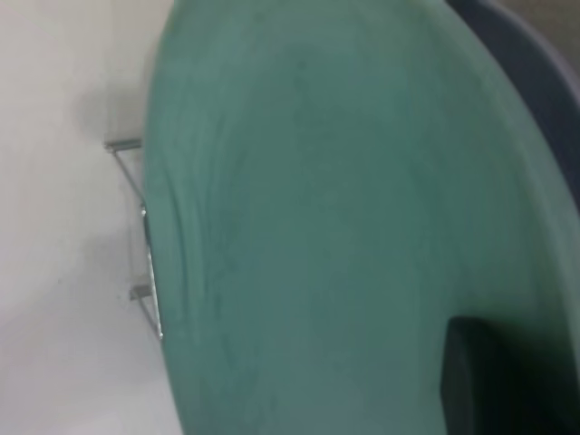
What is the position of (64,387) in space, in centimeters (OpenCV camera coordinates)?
(-12.8, 9.6, 32.2)

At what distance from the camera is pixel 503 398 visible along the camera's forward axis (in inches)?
3.62

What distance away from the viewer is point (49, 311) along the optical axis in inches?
12.23

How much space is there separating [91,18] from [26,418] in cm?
22.5

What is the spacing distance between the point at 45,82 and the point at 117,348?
0.15 metres

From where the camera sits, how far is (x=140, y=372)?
337mm

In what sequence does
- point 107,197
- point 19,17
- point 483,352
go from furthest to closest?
point 107,197 → point 19,17 → point 483,352

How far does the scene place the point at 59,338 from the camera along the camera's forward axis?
1.036 ft

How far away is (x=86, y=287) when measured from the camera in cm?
31.5

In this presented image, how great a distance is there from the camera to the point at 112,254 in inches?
12.47

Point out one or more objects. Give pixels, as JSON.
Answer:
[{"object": "plate rack", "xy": [152, 270]}, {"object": "blue-grey plate", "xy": [544, 64]}]

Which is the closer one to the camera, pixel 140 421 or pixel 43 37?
pixel 43 37

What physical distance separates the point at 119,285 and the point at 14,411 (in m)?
0.09

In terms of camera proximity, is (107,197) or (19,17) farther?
(107,197)

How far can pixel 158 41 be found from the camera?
0.993ft

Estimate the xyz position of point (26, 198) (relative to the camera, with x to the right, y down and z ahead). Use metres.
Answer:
(-0.137, -0.012, 0.295)

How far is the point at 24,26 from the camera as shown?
0.915ft

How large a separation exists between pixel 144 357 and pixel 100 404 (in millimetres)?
37
